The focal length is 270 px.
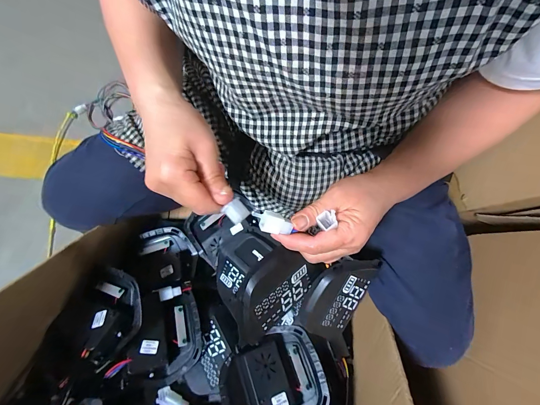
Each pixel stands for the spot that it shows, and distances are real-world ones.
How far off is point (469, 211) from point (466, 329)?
0.269 metres

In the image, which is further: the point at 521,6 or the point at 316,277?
the point at 316,277

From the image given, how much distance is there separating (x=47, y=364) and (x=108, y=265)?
135 mm

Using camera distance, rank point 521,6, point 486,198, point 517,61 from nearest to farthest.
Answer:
point 521,6, point 517,61, point 486,198

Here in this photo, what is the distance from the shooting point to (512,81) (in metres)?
0.227

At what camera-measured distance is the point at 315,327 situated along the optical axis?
0.342 m

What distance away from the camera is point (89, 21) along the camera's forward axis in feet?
4.890

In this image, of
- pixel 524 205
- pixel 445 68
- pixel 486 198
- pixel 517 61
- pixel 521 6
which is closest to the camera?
pixel 521 6

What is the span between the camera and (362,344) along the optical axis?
428 mm

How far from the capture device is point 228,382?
0.352 meters

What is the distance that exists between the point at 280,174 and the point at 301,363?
263 mm

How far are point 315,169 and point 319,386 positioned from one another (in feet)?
0.945

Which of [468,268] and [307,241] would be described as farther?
[468,268]

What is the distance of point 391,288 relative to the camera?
374 mm

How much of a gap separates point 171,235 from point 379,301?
0.346m

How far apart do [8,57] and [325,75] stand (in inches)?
60.11

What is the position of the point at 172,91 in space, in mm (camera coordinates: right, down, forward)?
(-87, -100, 241)

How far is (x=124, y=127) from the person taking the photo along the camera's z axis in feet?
1.244

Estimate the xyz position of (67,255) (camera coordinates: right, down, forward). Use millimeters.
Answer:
(-261, 68, 348)

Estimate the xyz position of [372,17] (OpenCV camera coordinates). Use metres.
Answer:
(0.065, -0.117, 0.168)

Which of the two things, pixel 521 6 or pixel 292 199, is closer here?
pixel 521 6

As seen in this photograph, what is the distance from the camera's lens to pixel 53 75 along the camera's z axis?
135.7 cm

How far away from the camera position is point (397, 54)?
7.14 inches
